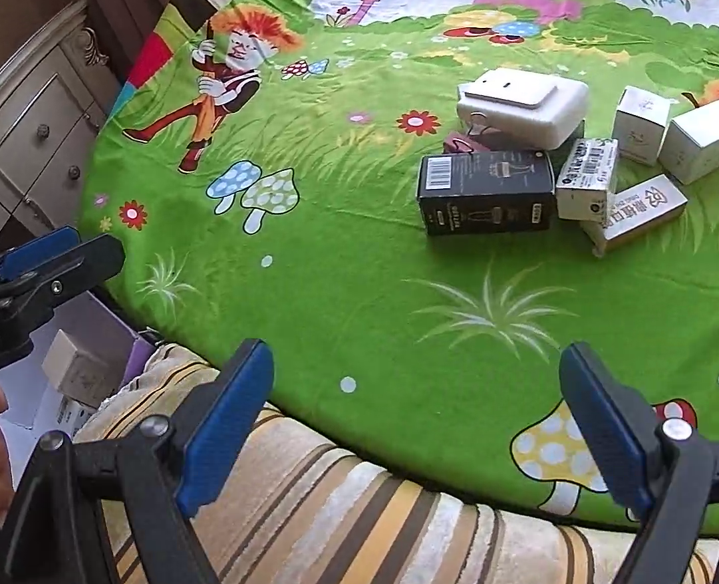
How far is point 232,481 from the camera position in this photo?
17.3cm

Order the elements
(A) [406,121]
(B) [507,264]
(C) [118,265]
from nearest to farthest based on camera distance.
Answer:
1. (C) [118,265]
2. (B) [507,264]
3. (A) [406,121]

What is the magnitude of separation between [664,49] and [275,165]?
437mm

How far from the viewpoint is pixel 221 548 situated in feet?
0.474

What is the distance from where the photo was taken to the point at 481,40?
1.226ft

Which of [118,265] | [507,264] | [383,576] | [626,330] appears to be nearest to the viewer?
[383,576]

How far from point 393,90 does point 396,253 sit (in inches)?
7.38

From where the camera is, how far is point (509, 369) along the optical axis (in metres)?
0.216

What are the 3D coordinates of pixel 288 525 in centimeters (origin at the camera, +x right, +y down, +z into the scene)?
(-3.4, 10.2, 15.6)

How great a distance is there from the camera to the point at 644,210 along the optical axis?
8.42 inches

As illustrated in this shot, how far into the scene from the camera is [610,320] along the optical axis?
0.684 feet

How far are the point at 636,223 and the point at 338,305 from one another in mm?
199

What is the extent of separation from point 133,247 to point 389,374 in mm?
265

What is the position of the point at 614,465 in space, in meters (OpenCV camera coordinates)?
(0.053, 0.041, 0.071)

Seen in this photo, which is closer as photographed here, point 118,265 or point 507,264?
point 118,265

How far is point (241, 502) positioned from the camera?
0.164m

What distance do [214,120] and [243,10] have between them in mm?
175

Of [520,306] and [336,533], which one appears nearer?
[336,533]

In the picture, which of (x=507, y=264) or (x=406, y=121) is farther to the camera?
(x=406, y=121)

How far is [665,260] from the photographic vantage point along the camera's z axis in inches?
8.32

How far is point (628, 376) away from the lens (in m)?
0.191

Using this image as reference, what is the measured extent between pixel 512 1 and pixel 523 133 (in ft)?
1.060

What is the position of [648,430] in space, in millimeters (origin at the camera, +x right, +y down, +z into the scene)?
(59, 32, 67)
